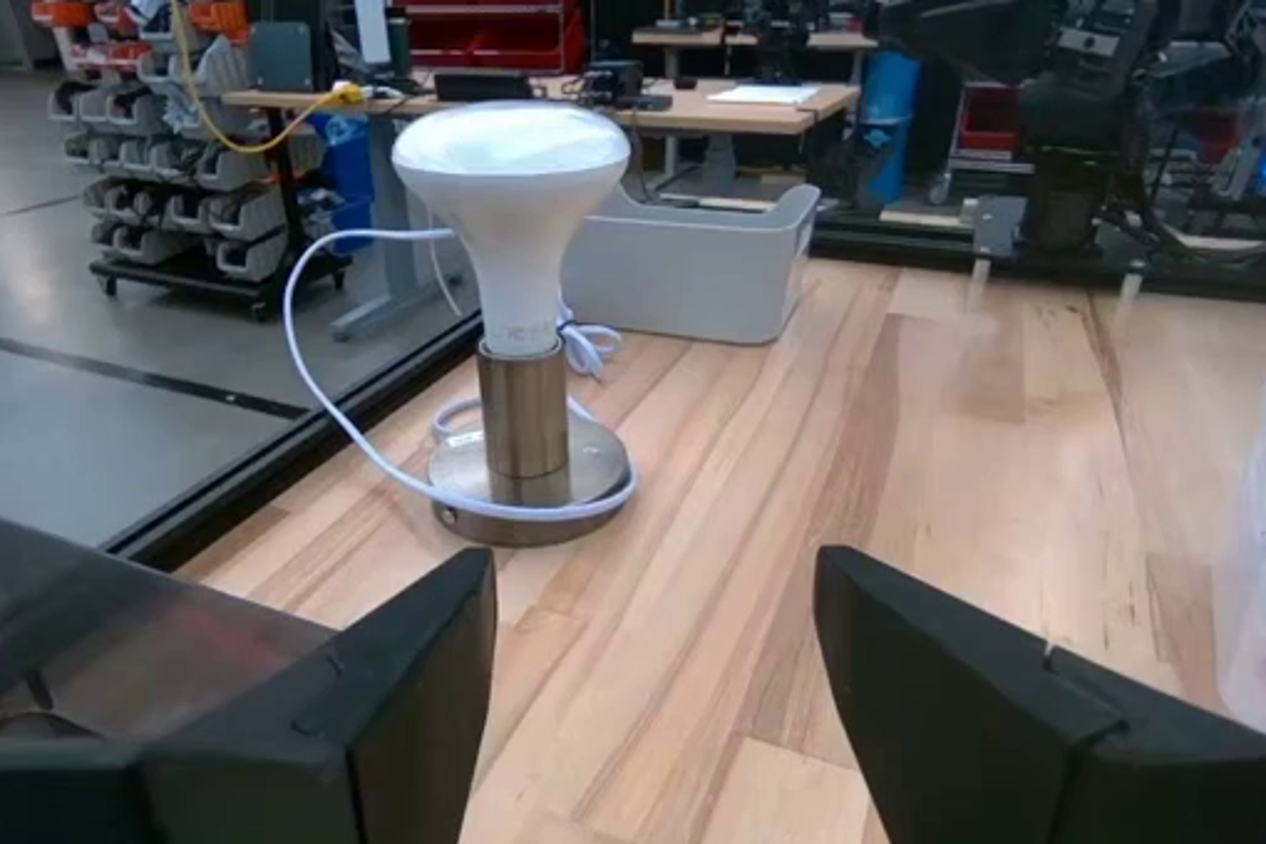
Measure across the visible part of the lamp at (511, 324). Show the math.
Physical size ≈ 18.5 cm
Endpoints: (511, 103), (511, 542)
Size in pixels = 542 − 103 = 439 px
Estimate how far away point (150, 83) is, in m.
2.74
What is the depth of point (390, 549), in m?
0.37
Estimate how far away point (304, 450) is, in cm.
42.5
